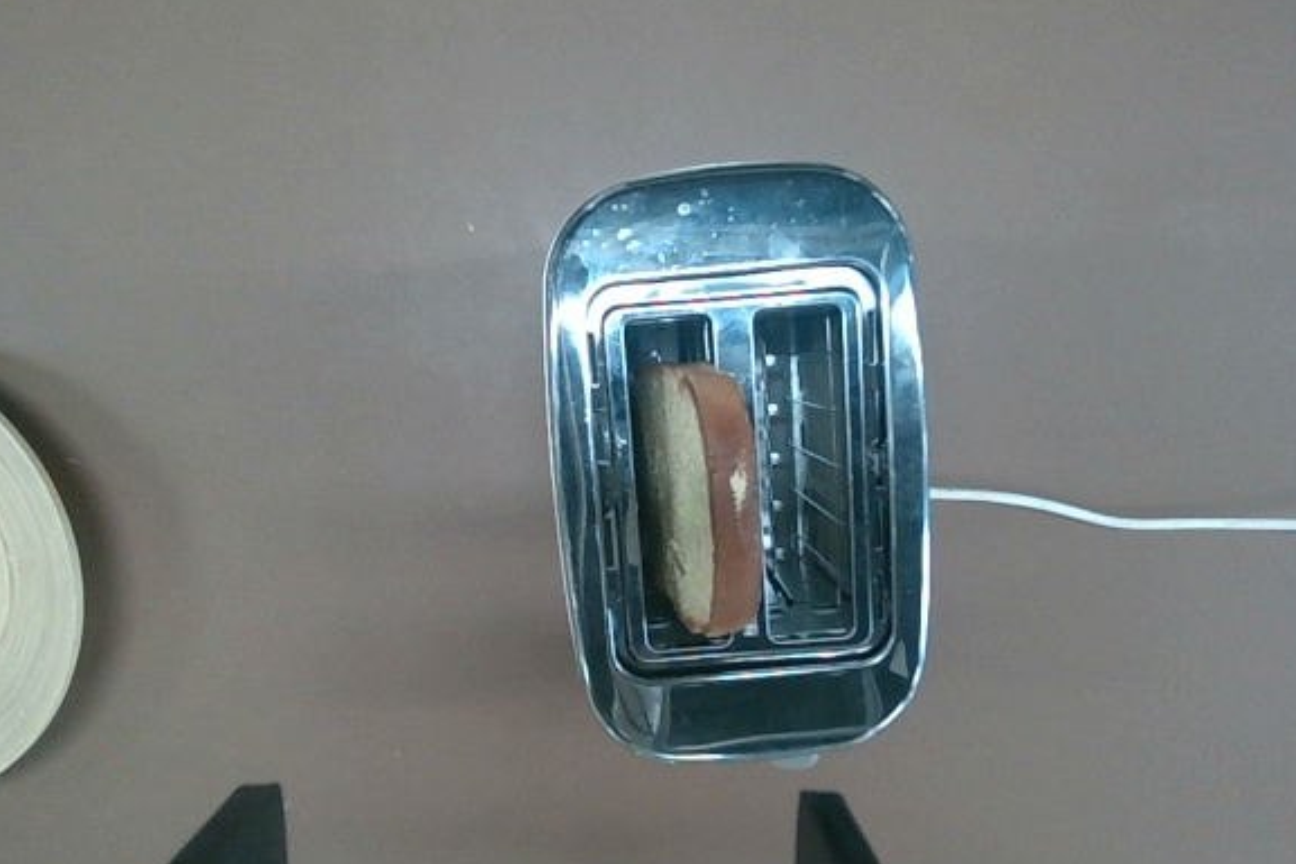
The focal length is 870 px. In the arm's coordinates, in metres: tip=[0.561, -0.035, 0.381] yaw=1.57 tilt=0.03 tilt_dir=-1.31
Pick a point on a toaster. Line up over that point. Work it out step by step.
Toaster: at (764, 272)
Where the gripper would land: (593, 576)
Gap right in the picture ≈ 0.069 m
Gap up in the picture ≈ 0.124 m
Picture right, in the arm's axes = (cos(yaw), sin(yaw)) = (cos(1.57), sin(1.57)) = (0.001, 1.000)
Picture up, in the arm's axes = (-sin(yaw), cos(yaw)) = (-1.000, 0.001)
Move = gap right * picture right + gap up * picture up = 0.069 * (0.001, 1.000) + 0.124 * (-1.000, 0.001) = (-0.124, 0.069) m
Target = tip + move = (0.561, -0.035) + (-0.124, 0.069) = (0.437, 0.034) m
Distance to move = sqrt((-0.124)^2 + 0.069^2) = 0.142 m
Lined up to begin with (within 0.02 m)? 0.142 >= 0.02, so no
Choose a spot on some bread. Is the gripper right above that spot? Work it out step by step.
Bread: at (699, 445)
Where the gripper would land: (593, 576)
Gap right in the picture ≈ 0.040 m
Gap up in the picture ≈ 0.058 m
Picture right, in the arm's axes = (cos(yaw), sin(yaw)) = (cos(1.57), sin(1.57)) = (0.001, 1.000)
Picture up, in the arm's axes = (-sin(yaw), cos(yaw)) = (-1.000, 0.001)
Move = gap right * picture right + gap up * picture up = 0.040 * (0.001, 1.000) + 0.058 * (-1.000, 0.001) = (-0.058, 0.040) m
Target = tip + move = (0.561, -0.035) + (-0.058, 0.040) = (0.503, 0.005) m
Distance to move = sqrt((-0.058)^2 + 0.040^2) = 0.070 m
Lined up (within 0.02 m)? 0.070 >= 0.02, so no
